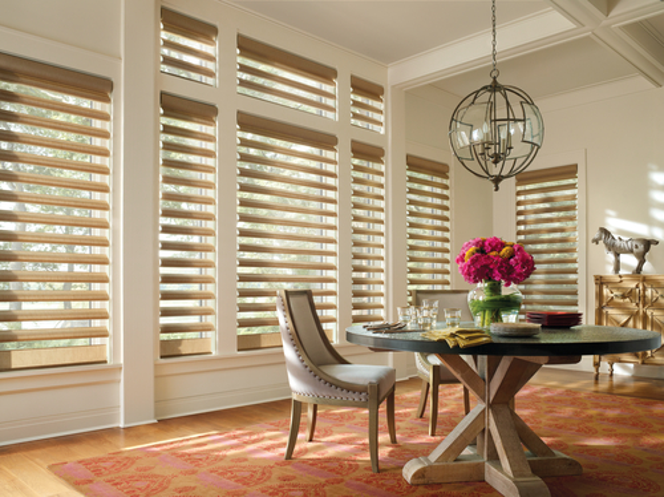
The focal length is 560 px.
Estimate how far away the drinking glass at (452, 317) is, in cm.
267.6
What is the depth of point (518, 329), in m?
2.438
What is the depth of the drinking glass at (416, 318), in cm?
286.9
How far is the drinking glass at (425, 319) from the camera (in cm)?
279.1
